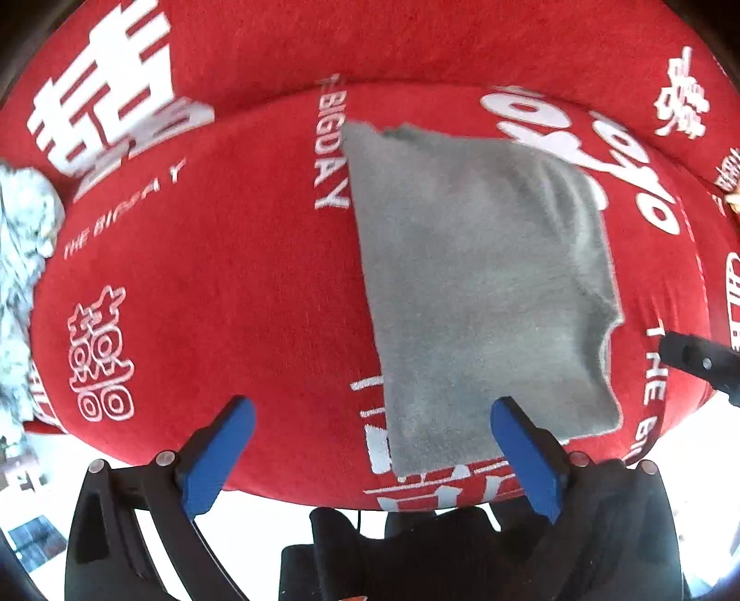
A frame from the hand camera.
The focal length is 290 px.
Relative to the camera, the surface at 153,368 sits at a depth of 24.5 centimetres.
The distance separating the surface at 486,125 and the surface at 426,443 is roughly 33.0 centimetres.
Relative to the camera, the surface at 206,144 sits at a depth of 27.0 centimetres.
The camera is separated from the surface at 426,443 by 18.7 centimetres.
